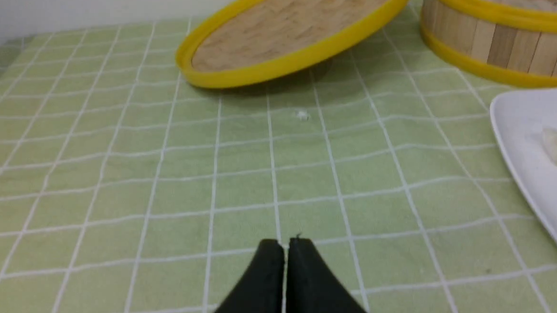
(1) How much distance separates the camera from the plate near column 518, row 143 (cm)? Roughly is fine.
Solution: ~33 cm
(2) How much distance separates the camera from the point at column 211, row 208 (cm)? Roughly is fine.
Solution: ~31 cm
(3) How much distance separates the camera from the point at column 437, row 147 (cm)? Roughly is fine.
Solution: ~34 cm
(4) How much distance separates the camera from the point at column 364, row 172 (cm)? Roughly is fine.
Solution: ~33 cm
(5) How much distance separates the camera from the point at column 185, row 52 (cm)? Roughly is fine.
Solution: ~48 cm
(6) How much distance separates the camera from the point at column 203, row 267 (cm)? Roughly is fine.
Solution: ~28 cm
